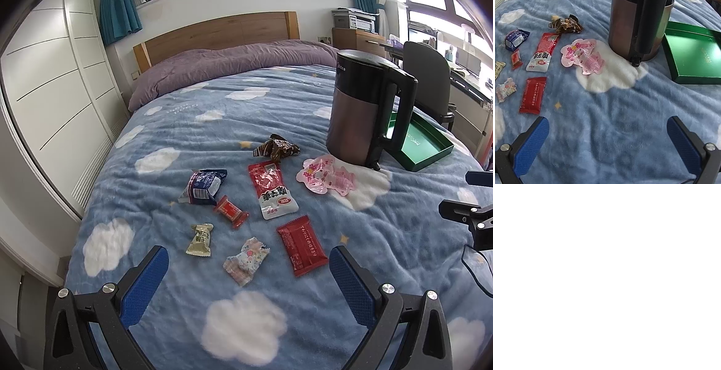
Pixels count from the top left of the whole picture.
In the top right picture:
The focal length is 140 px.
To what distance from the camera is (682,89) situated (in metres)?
0.285

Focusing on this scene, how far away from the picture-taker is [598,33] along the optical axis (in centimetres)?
37.2

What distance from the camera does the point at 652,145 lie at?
0.238m

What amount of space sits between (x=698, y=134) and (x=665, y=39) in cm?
25.9

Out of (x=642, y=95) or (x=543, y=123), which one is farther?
(x=642, y=95)

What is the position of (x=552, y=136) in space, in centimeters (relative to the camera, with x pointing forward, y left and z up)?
(24.6, 10.7, -8.8)

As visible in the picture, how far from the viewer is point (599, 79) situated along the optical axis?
11.98 inches

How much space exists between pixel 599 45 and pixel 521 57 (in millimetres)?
222

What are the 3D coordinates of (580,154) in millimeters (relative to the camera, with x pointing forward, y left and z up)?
(230, 48, -113)

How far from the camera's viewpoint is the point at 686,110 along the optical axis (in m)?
0.266

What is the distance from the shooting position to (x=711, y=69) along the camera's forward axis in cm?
32.9

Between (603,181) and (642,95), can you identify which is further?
(642,95)

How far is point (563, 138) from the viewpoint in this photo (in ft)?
0.802

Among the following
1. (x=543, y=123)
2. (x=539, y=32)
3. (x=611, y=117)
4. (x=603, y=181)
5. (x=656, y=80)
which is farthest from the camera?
(x=539, y=32)

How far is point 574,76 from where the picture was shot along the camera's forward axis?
305 mm

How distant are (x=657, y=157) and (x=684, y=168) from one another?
65 mm

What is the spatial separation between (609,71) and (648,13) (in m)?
0.167

